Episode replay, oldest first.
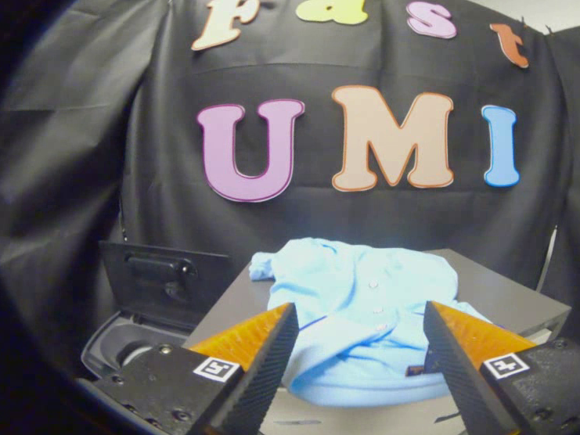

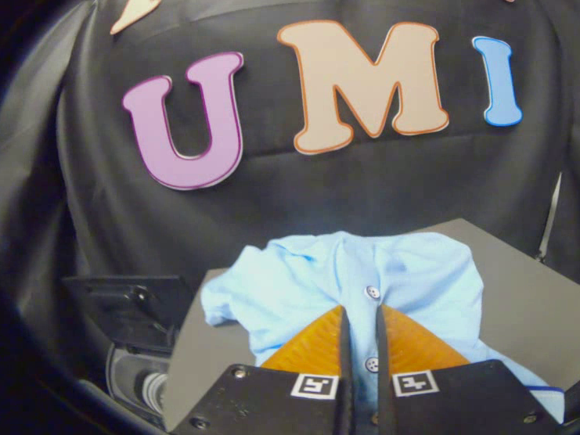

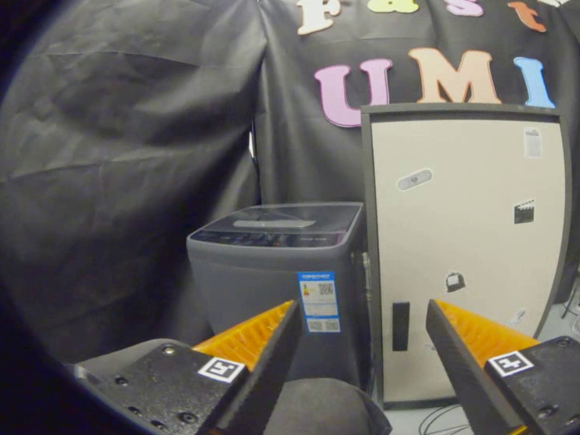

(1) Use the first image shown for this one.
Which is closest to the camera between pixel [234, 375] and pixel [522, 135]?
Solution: pixel [234, 375]
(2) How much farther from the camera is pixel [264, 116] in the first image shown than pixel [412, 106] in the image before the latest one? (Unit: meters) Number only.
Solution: 0.180
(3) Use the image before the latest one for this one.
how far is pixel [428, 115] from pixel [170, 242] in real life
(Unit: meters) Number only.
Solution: 0.668
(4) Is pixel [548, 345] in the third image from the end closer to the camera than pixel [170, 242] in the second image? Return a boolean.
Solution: true
